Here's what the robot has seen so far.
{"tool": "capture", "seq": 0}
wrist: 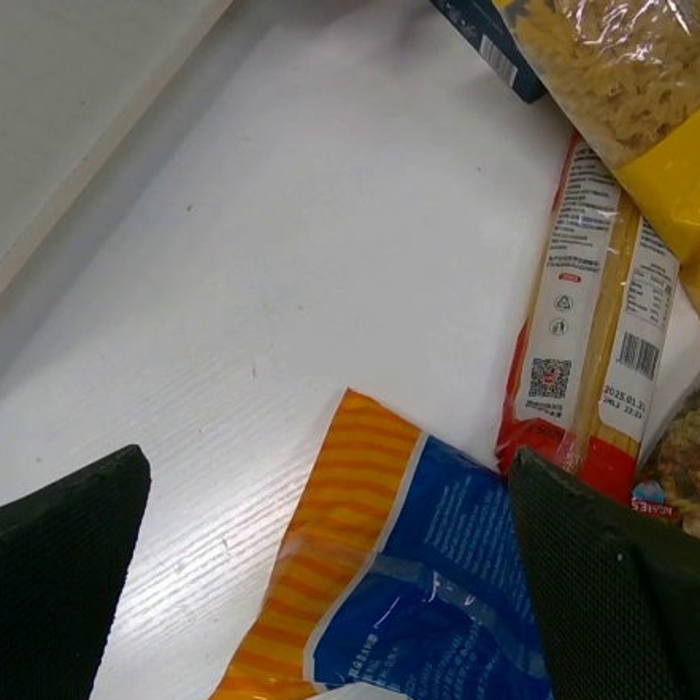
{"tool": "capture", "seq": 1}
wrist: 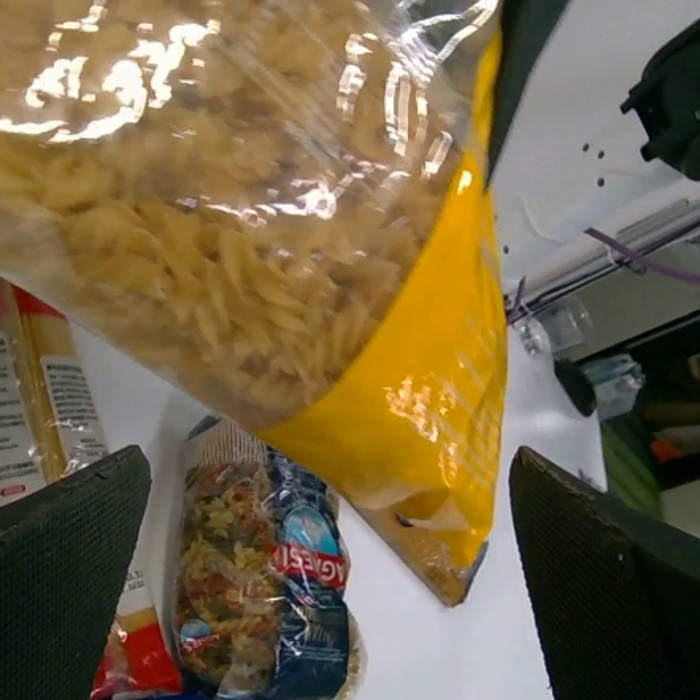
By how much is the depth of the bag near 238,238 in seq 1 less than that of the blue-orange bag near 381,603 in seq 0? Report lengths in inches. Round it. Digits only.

5

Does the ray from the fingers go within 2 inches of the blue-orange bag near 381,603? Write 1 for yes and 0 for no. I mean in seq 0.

0

